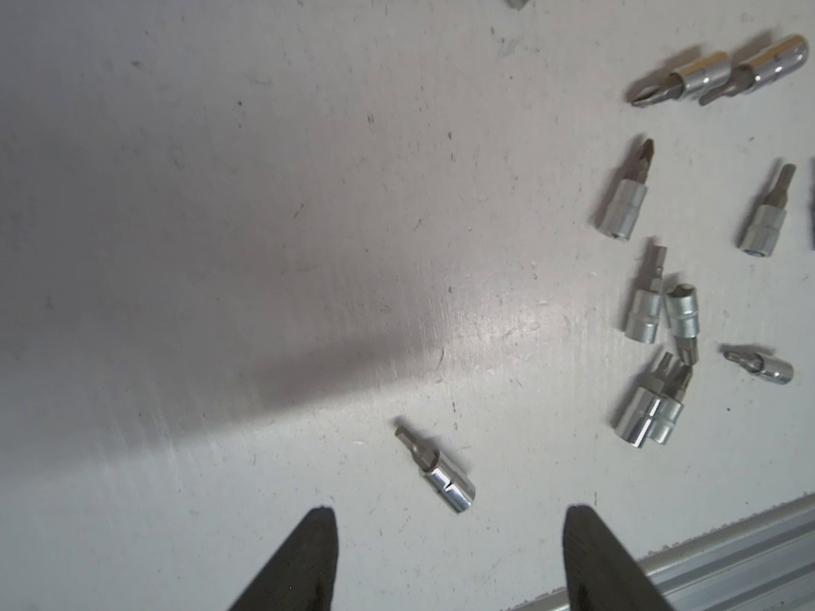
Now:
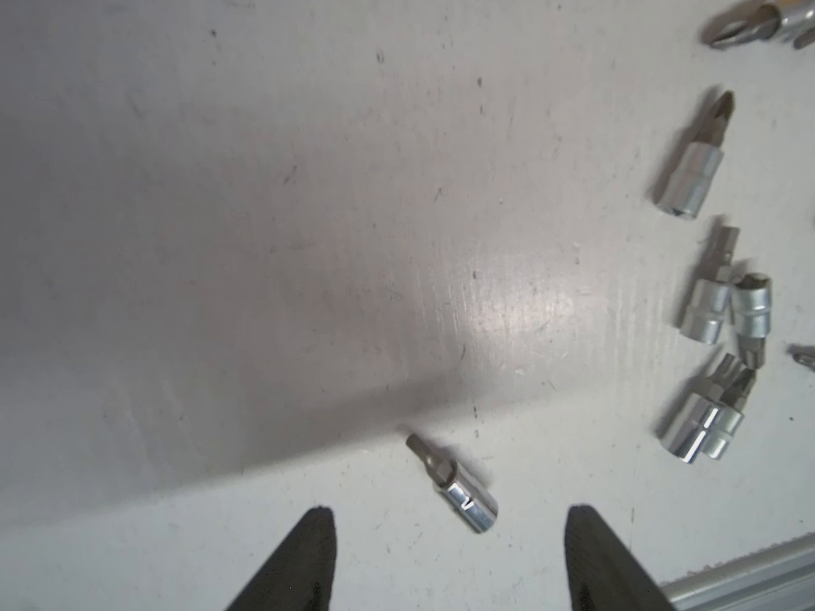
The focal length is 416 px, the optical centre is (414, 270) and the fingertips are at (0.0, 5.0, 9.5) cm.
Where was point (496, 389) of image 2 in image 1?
[471, 386]
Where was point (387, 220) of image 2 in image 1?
[377, 246]
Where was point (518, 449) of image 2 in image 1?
[492, 439]
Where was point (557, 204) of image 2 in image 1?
[516, 230]
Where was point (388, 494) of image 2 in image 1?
[380, 481]
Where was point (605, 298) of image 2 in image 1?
[560, 306]
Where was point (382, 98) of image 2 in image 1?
[372, 150]
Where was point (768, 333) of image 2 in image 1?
[698, 334]
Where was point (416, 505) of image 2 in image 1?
[405, 491]
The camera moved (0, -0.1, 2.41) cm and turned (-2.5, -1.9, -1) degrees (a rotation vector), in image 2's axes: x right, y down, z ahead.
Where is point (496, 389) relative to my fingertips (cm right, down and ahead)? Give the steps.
Same point in image 1: (471, 386)
Lens distortion: small
Without the rotation = (471, 386) rotated by (2.5, 1.9, 1) degrees = (483, 368)
Disparity in y = 368 − 389 = -21 px
Pixels from centre = 368 − 270 = 98 px
Depth = (focal length × move down − pixels from centre × move ahead) / disparity = (416 × (-0.1) − 98 × 2.41) / (-21) = (-41.6 − 236.18) / (-21) = -277.78 / (-21) = 13.2 cm
Right of the camera ≈ 2.6 cm
Down from the camera ≈ 3.5 cm
Offset = (right, down, depth) − fingertips = (2.6, 3.5, 13.2) − (0.0, 5.0, 9.5) = (2.6, -1.5, 3.7) cm
Would the fingertips close on that exact spot? no
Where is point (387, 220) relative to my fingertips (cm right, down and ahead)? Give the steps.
Same point in image 1: (377, 246)
Lens distortion: small
Without the rotation = (377, 246) rotated by (2.5, 1.9, 1) degrees = (391, 227)
Disparity in y = 227 − 220 = 7 px, too small to triangulate
Depth ≈ 10.8 cm
Right of the camera = (x − centre x) × depth / focal length = (387 − 414) × 10.8 / 416 = -0.7 cm
Down from the camera = (y − centre y) × depth / focal length = (220 − 270) × 10.8 / 416 = -1.3 cm
Offset = (right, down, depth) − fingertips = (-0.7, -1.3, 10.8) − (0.0, 5.0, 9.5) = (-0.7, -6.3, 1.3) cm
Would the fingertips close on that exact spot? no
